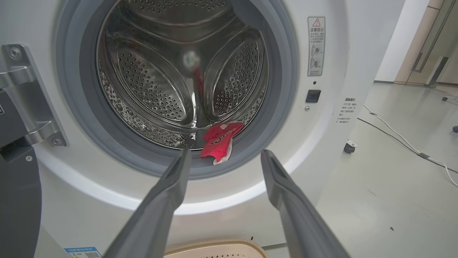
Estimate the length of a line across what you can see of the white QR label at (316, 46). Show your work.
Real size ≈ 7.9 cm
Opposite edges: (316, 17), (316, 75)
Size in the image = 75 - 17 = 58 px
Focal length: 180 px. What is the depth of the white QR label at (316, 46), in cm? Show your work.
Distance = focal length * real size / size in the image = 180 * 7.9 / 58 = 24.5 cm
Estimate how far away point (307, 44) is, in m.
0.246
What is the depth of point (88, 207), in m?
0.313
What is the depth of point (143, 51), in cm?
51.1
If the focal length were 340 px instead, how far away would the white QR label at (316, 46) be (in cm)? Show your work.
Distance = focal length * real size / size in the image = 340 * 7.9 / 58 = 46.3 cm
